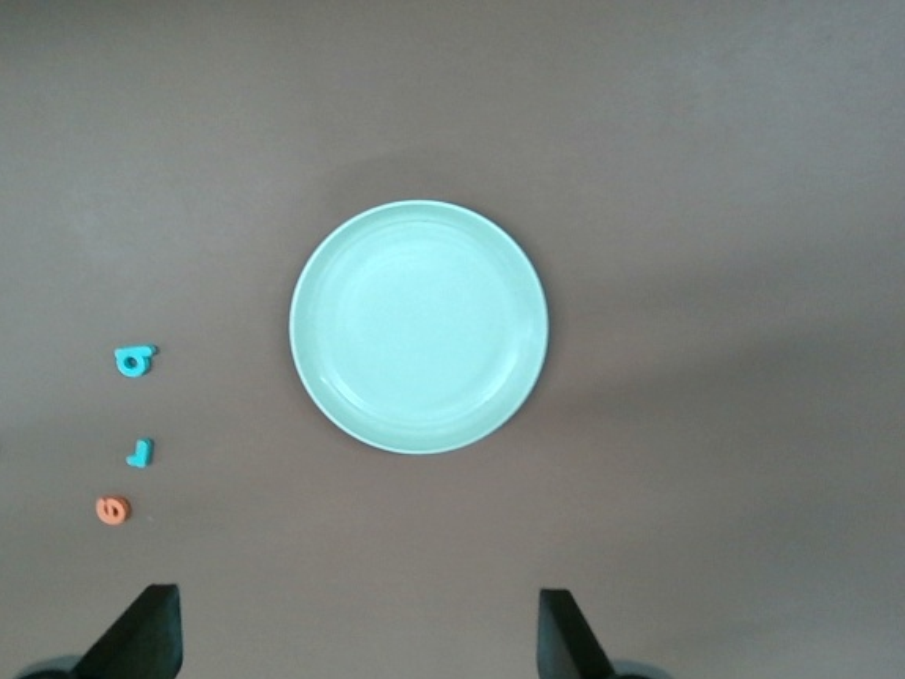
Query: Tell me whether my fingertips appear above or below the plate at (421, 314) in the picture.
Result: In the picture, the fingertips are below the plate at (421, 314).
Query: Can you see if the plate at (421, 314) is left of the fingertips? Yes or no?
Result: No
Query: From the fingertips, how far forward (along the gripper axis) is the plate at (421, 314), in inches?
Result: 13.2 in more.
